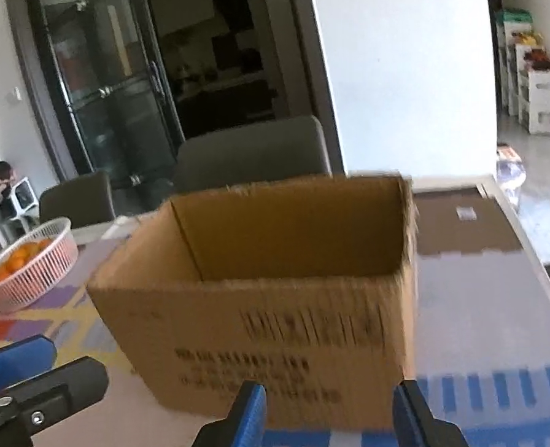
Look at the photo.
Q1. What is the depth value of the spot at pixel (465, 341) (inches)? Spell it out.
A1. twelve inches

Q2. What is the depth value of the spot at pixel (528, 129) (inches)? Spell it out.
A2. one hundred twelve inches

Q3. What is the depth value of the spot at pixel (105, 206) (inches)? Spell it out.
A3. thirty-six inches

Q4. What is the depth value of the spot at pixel (124, 0) (inches)? Spell it out.
A4. fifty-six inches

Q5. What is the depth value of the spot at pixel (326, 99) (inches)? Spell it out.
A5. fifty-two inches

Q6. What is the depth value of the spot at pixel (373, 369) (inches)? Spell it out.
A6. eight inches

Q7. camera to the spot at pixel (227, 253) distance pls
Use inches. Spell it out.
A7. fifteen inches

